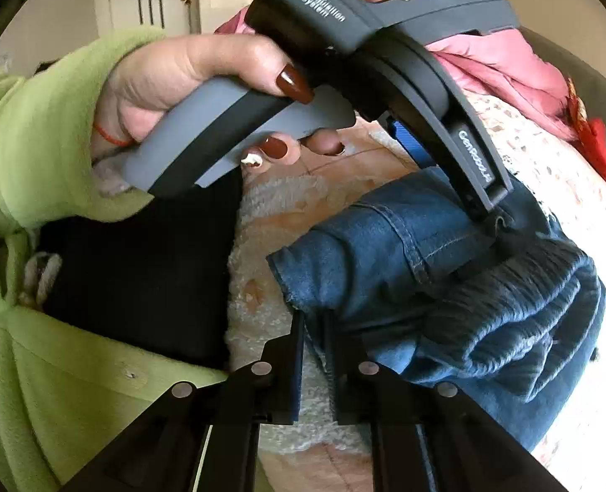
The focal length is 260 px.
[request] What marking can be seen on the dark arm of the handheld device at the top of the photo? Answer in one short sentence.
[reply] It has small white lettering printed on it.
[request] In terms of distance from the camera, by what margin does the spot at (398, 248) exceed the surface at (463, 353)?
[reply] 1.4 inches, approximately.
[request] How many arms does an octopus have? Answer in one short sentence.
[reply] An octopus has eight arms.
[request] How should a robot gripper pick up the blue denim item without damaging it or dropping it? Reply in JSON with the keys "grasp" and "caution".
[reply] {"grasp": "Pinch a thick fold of the fabric between the jaws and lift slowly", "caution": "Keep clear of the person's hand and avoid snagging the cloth underneath"}
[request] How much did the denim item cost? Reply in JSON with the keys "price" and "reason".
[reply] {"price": null, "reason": "The photo doesn't show what it cost, so I can't tell"}
